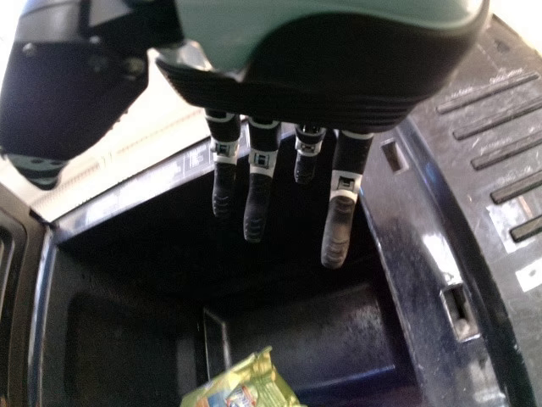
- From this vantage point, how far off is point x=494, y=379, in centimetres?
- 10.2 cm
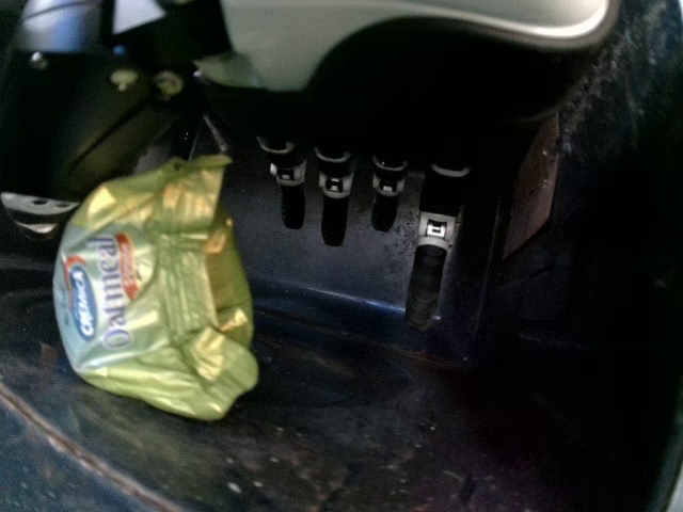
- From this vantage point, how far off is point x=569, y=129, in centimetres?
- 12.0 cm
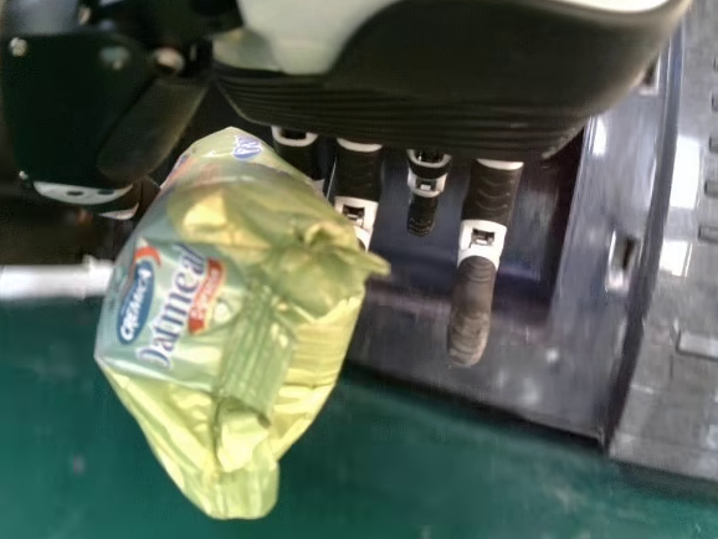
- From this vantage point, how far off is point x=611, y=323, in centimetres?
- 18.2 cm
